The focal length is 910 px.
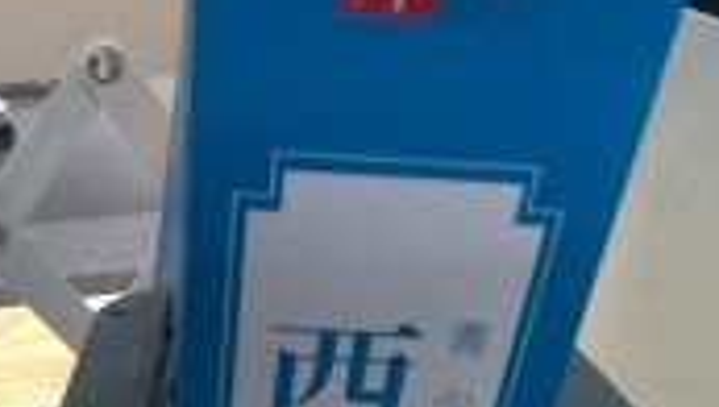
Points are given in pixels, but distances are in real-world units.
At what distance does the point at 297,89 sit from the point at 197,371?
2.4 centimetres

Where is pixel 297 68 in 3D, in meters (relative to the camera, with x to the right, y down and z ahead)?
(-0.004, -0.009, 0.061)

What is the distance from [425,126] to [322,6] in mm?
11

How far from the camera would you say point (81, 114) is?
0.810ft

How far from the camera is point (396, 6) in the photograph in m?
0.060

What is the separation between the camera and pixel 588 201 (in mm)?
68

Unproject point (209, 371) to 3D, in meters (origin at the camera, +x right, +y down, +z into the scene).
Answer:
(-0.012, 0.013, 0.070)

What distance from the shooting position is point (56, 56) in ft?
4.651

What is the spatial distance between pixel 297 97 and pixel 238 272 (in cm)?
1.4

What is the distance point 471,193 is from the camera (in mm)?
66

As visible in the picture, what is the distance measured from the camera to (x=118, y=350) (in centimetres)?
8.5

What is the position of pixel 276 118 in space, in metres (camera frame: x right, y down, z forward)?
(-0.006, -0.006, 0.062)

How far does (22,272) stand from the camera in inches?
10.22

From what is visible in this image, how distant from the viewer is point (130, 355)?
84 millimetres

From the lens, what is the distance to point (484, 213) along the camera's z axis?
67mm
